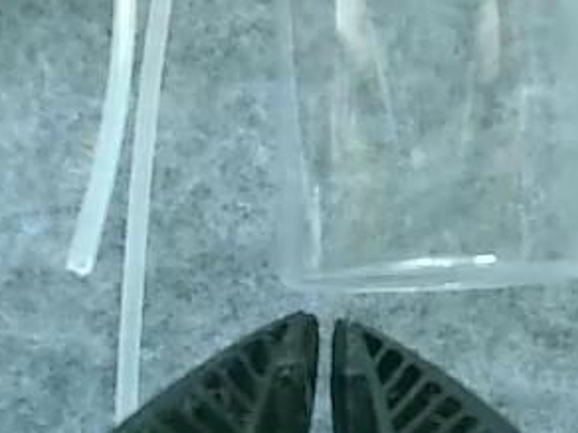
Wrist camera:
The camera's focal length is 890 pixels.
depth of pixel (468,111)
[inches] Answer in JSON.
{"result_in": 5.5}
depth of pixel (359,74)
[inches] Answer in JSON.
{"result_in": 5.6}
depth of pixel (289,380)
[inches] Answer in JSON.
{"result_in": 4.3}
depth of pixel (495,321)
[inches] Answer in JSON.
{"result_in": 5.3}
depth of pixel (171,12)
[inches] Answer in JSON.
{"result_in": 5.8}
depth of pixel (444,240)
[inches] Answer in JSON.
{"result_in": 5.4}
